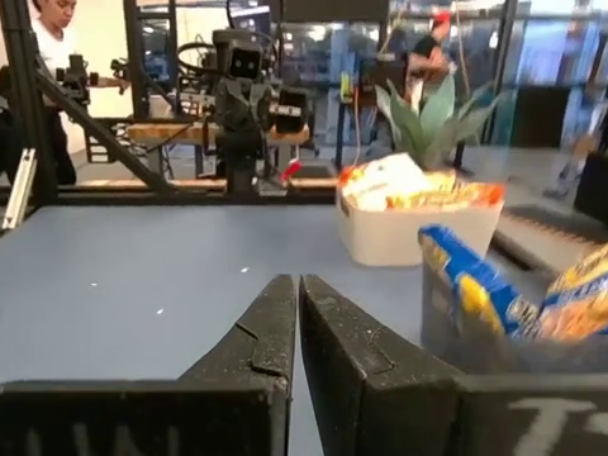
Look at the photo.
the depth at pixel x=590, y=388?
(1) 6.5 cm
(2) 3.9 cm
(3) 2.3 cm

2

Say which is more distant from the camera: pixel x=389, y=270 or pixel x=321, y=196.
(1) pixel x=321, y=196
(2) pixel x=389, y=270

1

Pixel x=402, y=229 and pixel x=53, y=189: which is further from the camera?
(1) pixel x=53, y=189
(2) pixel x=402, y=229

1

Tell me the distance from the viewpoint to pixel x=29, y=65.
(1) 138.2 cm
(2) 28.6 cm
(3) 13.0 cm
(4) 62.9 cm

4

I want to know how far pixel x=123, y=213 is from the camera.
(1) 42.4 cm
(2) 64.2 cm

2

